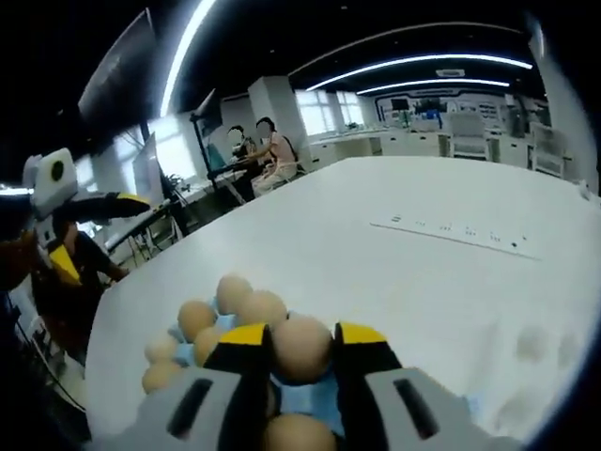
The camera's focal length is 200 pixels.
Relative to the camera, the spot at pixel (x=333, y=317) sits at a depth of 17 cm.
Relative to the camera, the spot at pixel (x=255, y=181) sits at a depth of 217 cm.
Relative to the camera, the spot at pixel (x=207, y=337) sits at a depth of 11 cm.
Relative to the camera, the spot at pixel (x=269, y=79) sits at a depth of 326 cm.
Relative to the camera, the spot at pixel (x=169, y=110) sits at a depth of 296 cm.
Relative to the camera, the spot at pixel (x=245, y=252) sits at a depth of 34 cm.
